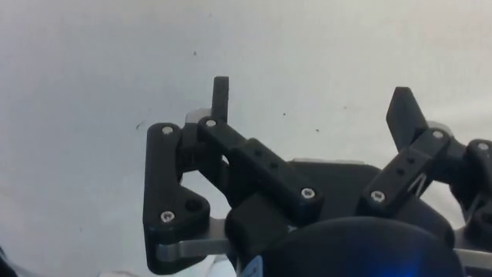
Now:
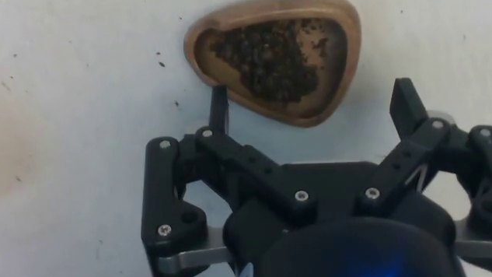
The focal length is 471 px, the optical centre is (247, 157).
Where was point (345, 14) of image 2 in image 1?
out of view
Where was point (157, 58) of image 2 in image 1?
out of view
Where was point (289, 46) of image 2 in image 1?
out of view
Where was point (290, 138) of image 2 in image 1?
out of view
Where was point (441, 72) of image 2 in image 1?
out of view
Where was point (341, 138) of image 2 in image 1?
out of view
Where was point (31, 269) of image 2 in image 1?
out of view
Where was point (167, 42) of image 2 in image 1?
out of view
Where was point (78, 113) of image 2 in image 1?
out of view
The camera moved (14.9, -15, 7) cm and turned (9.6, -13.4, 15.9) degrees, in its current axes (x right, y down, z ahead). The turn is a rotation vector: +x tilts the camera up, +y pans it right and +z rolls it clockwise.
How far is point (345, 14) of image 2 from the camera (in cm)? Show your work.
In image 1: out of view, so can't triangulate
Estimated depth ≈ 24.6 cm
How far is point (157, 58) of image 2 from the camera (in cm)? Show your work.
In image 1: out of view, so can't triangulate
Estimated depth ≈ 28.2 cm
